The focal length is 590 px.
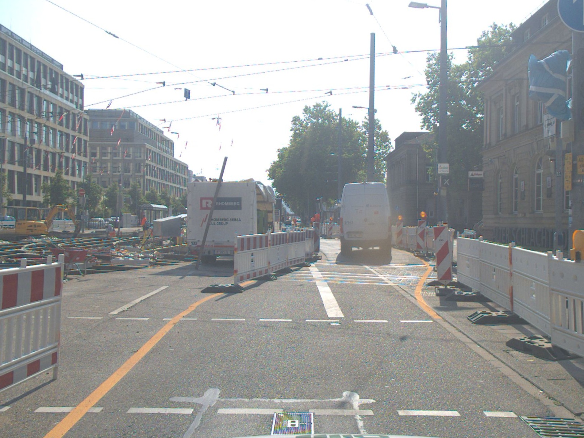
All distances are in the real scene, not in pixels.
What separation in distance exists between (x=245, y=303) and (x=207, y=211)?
7396mm

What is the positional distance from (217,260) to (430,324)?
13226 millimetres

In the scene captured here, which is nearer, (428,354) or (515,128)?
(428,354)

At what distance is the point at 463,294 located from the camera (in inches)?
437

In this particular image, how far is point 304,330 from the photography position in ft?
25.8

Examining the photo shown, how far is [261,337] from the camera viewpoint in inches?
293

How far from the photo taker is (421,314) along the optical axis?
904 centimetres

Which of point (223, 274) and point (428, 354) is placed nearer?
point (428, 354)

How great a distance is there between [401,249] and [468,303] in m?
15.2

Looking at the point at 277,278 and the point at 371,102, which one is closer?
the point at 277,278

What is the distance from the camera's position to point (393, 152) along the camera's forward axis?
75.4 meters

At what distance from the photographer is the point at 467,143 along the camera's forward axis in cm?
5609

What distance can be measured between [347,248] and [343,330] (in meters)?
14.9

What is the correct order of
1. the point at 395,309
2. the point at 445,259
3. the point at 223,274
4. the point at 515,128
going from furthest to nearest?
the point at 515,128, the point at 223,274, the point at 445,259, the point at 395,309

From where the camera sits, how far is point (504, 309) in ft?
31.1

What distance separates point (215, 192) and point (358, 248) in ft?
25.3

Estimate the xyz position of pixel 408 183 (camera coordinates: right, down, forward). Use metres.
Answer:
(13.49, -3.89, 67.67)

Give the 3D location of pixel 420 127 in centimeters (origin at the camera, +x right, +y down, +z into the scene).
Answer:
(1441, -984, 6572)

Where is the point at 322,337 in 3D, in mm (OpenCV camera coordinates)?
(389, 1430, 7455)

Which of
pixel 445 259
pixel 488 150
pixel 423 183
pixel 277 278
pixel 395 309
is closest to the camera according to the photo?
pixel 395 309

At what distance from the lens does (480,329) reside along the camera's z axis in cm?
789

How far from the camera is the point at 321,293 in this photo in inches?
452

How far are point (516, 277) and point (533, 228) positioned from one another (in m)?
22.9
